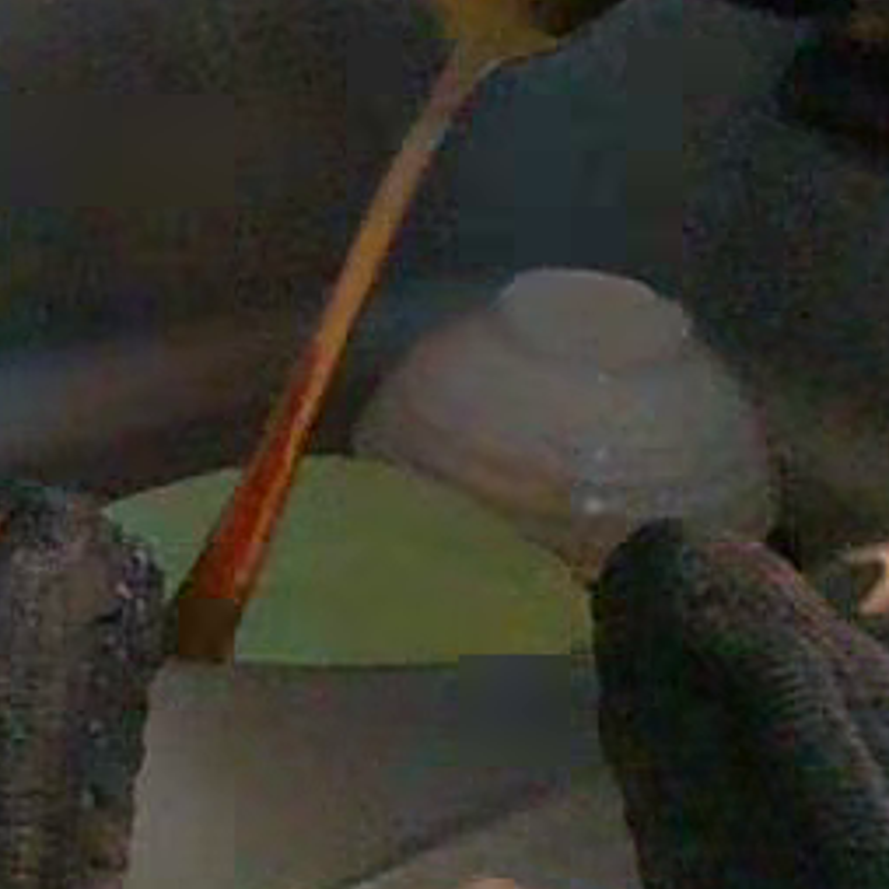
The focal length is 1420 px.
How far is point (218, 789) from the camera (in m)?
0.150
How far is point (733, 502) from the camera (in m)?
0.485
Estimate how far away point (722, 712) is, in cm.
7.9
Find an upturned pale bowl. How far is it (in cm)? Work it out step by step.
Location: (565, 397)
Endpoints: (434, 332), (771, 519)
Apparent size = √((771 - 434)² + (519 - 332)²) = 385 px
Real size ≈ 13.5 cm
Depth = focal length × real size / apparent size = 1420 × 13.5 / 385 = 49.8 cm
